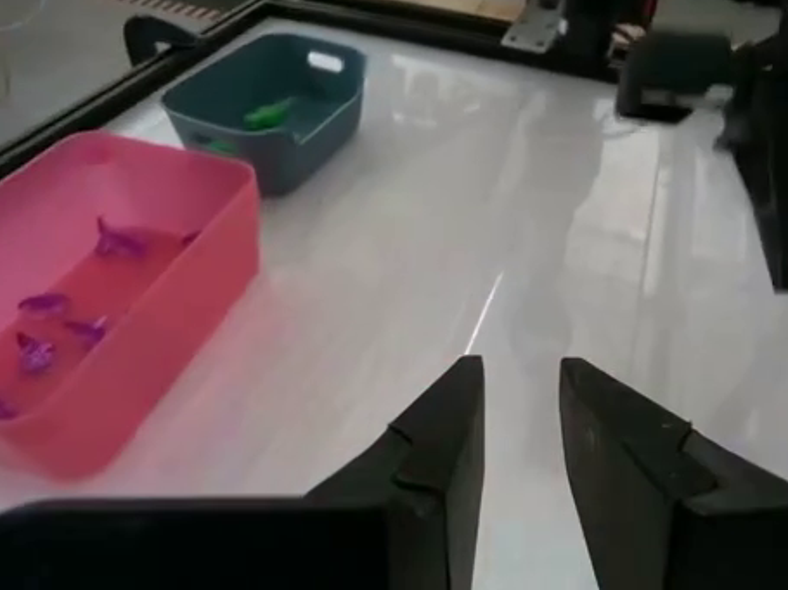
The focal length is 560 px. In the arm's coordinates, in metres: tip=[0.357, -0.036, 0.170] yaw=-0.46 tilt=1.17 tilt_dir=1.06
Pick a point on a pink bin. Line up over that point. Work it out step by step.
Pink bin: pixel (7, 251)
Going straight down, the gripper lands: below the image
Offset right in the image ≈ -0.254 m
Offset up in the image ≈ 0.171 m
Image right, in the arm's axes = (cos(yaw), sin(yaw)) = (cos(-0.46), sin(-0.46)) = (0.896, -0.444)
Image up, in the arm's axes = (-sin(yaw), cos(yaw)) = (0.444, 0.896)
Move = offset right × image right + offset up × image up = -0.254 × (0.896, -0.444) + 0.171 × (0.444, 0.896) = (-0.152, 0.266) m
Target = tip + move = (0.357, -0.036) + (-0.152, 0.266) = (0.205, 0.230) m
Distance to move = √((-0.152)² + 0.266²) = 0.306 m
Lined up already (within 0.02 m)? 0.306 ≥ 0.02, so no
